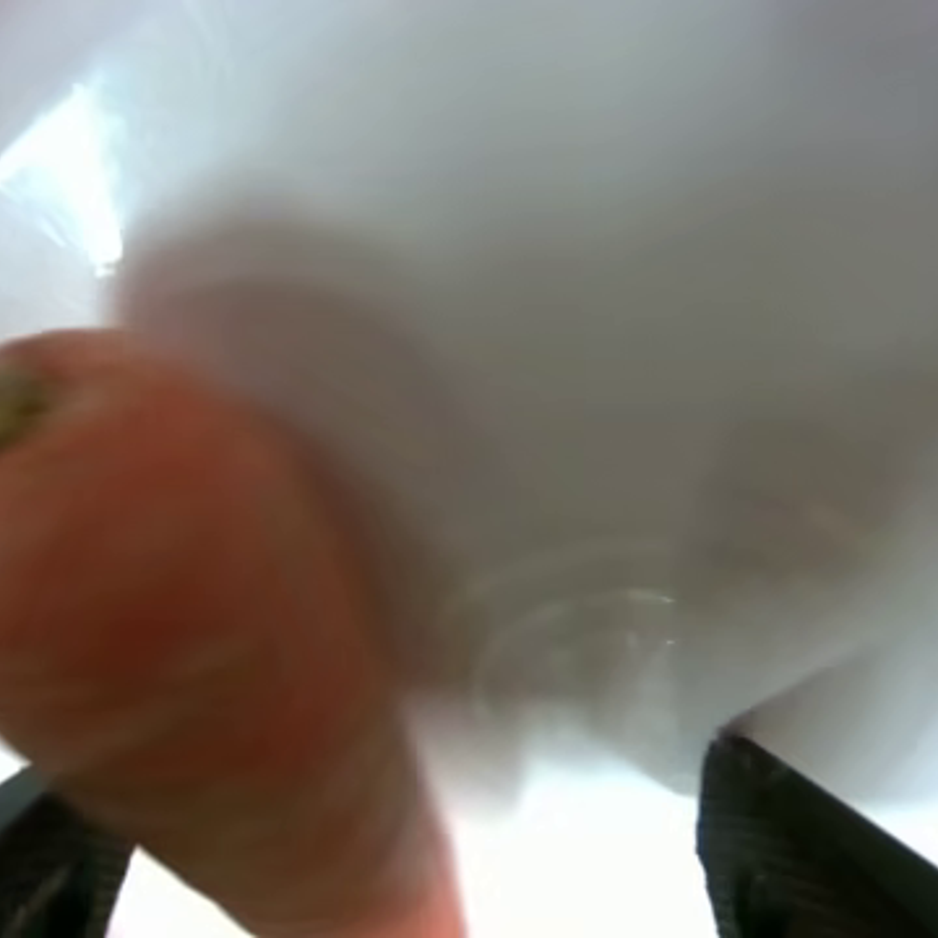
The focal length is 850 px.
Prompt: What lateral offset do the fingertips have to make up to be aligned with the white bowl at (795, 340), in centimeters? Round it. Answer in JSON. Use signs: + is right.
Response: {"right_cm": 3}

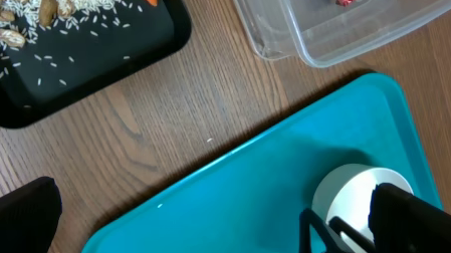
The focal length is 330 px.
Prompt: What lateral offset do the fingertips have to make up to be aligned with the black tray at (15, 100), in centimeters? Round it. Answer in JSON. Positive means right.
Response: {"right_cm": -18}

